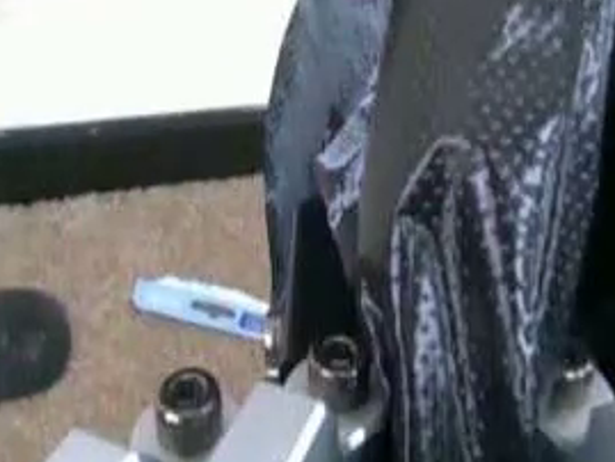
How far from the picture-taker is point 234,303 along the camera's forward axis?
534 millimetres

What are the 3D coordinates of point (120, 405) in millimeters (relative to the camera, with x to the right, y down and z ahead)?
(-118, 82, 480)

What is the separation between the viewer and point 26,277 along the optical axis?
19.68 inches

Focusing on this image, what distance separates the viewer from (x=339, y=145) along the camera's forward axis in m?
0.14

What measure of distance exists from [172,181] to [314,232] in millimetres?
431

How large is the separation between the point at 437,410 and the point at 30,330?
1.443ft

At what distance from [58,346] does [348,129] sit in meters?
0.39

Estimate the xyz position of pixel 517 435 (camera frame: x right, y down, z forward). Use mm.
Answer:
(25, 18, 88)

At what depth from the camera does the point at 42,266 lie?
1.660ft

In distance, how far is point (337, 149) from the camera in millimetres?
138

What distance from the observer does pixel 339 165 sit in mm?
134

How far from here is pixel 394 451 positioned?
94 millimetres

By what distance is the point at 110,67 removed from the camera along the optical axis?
0.48m

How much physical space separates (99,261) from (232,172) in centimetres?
11.3

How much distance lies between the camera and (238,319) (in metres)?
0.53

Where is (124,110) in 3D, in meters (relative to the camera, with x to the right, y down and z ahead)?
(-0.123, -0.062, 0.507)
